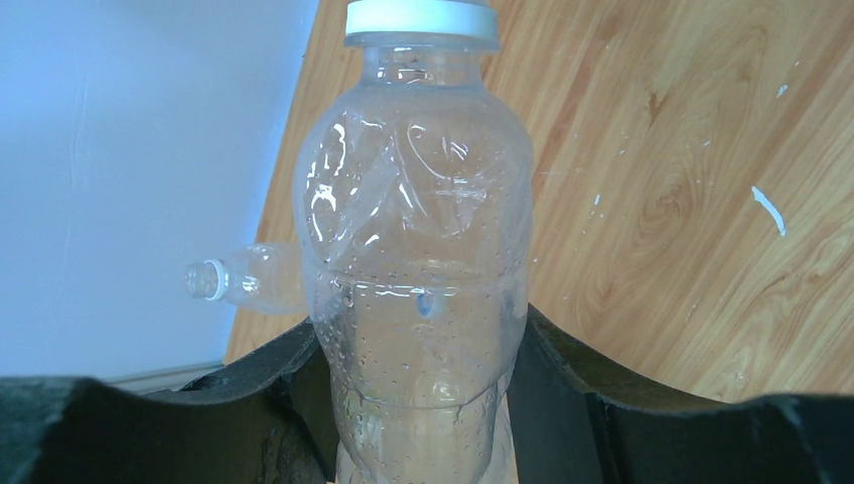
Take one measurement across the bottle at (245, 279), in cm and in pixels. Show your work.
True span ≈ 4.9 cm
Edge pixels: (244, 247), (246, 308)
Apparent span = √((246 − 244)² + (308 − 247)²) = 61 px
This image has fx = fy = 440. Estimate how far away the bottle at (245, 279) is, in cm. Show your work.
Depth = focal length × true span / apparent span = 440 × 4.9 / 61 = 35.3 cm
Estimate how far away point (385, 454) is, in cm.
9.0
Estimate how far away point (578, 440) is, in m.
0.072
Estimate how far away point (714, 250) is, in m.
0.277
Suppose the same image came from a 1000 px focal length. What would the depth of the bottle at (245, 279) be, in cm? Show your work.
Depth = focal length × true span / apparent span = 1000 × 4.9 / 61 = 80.3 cm
